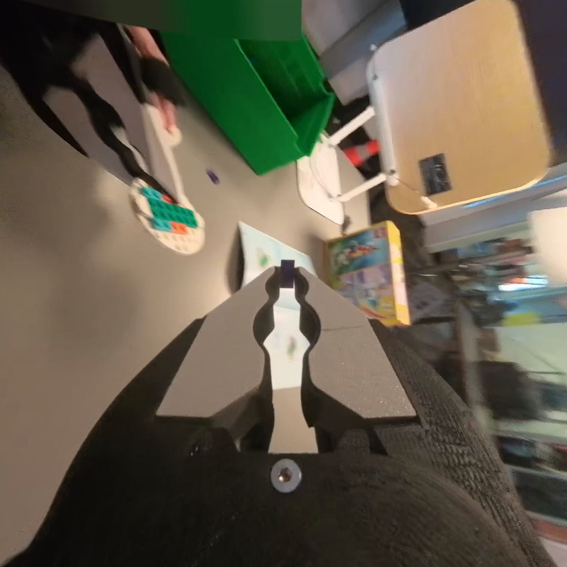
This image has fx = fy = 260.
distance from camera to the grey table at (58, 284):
226mm
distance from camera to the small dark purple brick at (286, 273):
138mm
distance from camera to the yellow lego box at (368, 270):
492mm
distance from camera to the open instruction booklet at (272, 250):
426mm
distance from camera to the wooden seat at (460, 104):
460mm
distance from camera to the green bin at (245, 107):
360mm
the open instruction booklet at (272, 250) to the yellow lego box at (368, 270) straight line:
191mm
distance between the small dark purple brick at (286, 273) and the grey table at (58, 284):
210mm
